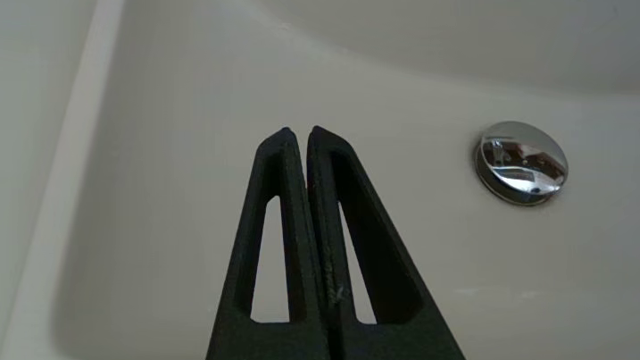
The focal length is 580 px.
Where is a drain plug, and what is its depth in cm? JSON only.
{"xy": [521, 163], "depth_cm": 43.6}
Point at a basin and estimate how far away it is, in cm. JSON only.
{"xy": [375, 2], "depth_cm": 44.7}
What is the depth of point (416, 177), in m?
0.431
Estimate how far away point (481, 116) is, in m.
0.473
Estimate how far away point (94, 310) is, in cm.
27.8
